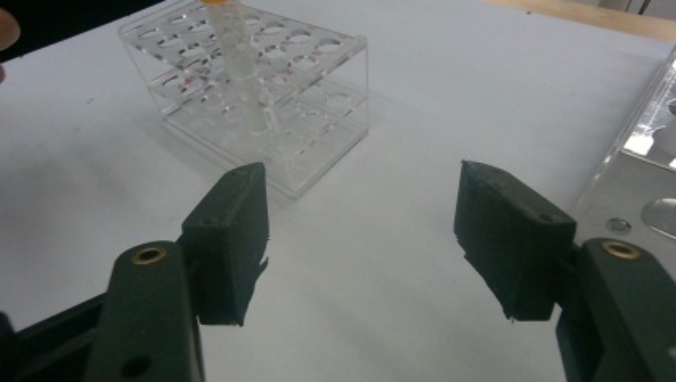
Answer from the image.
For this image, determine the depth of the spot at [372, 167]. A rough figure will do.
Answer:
It's 24 centimetres away.
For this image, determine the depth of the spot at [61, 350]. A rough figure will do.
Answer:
It's 6 centimetres away.
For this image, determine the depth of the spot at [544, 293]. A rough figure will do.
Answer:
It's 8 centimetres away.
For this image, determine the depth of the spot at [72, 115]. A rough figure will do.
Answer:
It's 30 centimetres away.
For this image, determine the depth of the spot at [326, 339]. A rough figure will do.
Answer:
It's 17 centimetres away.
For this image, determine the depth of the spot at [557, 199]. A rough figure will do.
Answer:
It's 21 centimetres away.
